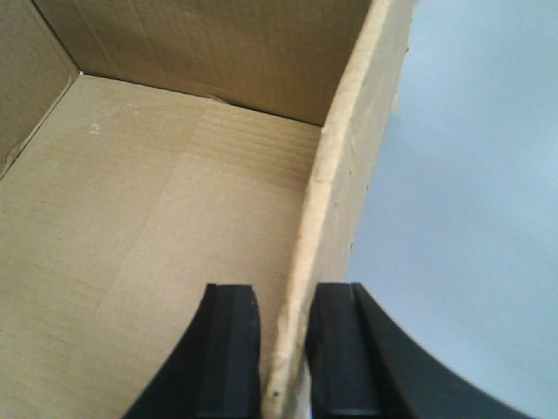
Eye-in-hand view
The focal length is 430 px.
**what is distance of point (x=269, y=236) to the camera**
Approx. 11.7 inches.

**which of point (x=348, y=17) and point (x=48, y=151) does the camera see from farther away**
Point (x=48, y=151).

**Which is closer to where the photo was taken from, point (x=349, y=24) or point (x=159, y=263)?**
Point (x=349, y=24).

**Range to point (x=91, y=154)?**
Approx. 14.0 inches.

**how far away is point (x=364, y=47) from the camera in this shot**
Approx. 5.0 inches.

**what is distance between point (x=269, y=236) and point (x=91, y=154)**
Approx. 6.7 inches.

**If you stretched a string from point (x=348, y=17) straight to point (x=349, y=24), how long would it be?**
Approx. 0.2 inches.

